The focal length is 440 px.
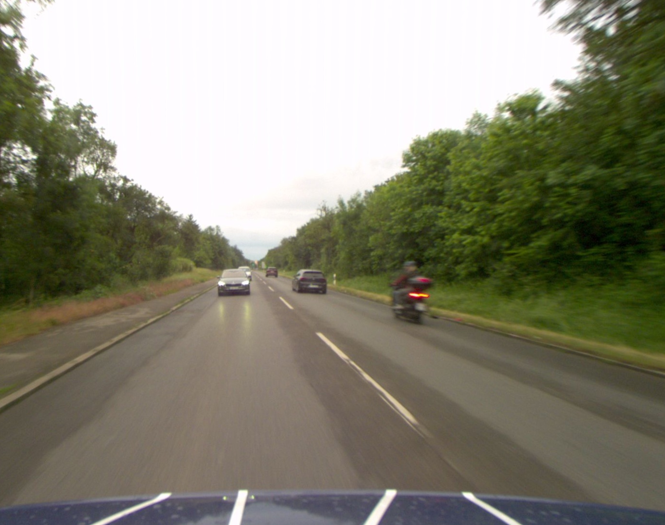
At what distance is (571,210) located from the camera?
602 inches

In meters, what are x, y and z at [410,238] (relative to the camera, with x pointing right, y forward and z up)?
(4.19, 27.37, 1.41)

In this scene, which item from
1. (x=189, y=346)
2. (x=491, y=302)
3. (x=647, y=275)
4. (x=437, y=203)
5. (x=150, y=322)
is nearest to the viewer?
(x=189, y=346)

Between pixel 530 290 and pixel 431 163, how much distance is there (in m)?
10.8

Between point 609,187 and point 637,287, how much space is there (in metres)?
2.83

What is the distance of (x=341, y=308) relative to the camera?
1720 centimetres

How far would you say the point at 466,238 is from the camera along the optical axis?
19.0 meters

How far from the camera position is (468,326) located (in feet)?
42.2

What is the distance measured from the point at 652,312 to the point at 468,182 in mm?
8891

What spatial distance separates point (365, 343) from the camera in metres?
9.61

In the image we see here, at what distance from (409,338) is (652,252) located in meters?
7.71

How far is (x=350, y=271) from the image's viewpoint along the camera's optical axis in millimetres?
42126

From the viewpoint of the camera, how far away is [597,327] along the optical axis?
12.0 metres

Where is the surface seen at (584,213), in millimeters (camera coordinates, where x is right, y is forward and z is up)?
(7201, 14907, 1435)

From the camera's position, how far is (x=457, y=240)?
62.5 ft

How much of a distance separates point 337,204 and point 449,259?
63.9ft

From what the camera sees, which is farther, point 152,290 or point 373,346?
point 152,290

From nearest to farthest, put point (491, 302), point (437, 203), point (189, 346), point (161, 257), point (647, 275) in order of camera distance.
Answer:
1. point (189, 346)
2. point (647, 275)
3. point (491, 302)
4. point (437, 203)
5. point (161, 257)

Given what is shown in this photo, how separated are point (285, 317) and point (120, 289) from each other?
11647 mm

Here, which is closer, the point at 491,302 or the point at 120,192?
the point at 491,302

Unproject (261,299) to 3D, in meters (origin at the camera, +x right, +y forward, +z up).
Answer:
(-3.59, 20.87, -1.78)

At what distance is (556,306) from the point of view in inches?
551

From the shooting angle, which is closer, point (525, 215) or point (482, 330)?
point (482, 330)
